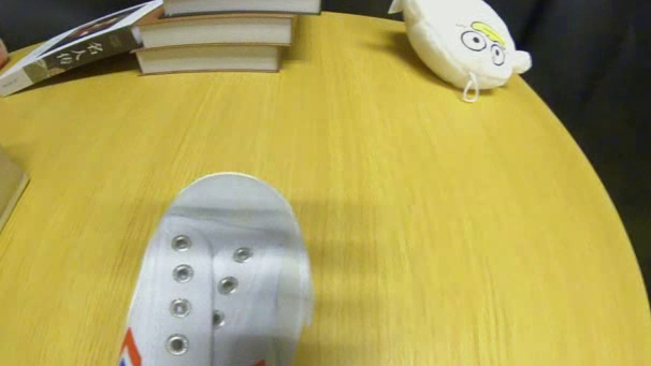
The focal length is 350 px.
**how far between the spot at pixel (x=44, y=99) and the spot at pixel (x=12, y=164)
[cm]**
19.9

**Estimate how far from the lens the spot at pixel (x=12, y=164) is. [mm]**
211

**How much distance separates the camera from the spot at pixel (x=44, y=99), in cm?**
34.3

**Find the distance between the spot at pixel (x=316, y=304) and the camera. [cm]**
18.5

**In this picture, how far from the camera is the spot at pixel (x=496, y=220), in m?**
0.248

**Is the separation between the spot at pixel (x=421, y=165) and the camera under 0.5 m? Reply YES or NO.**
YES.

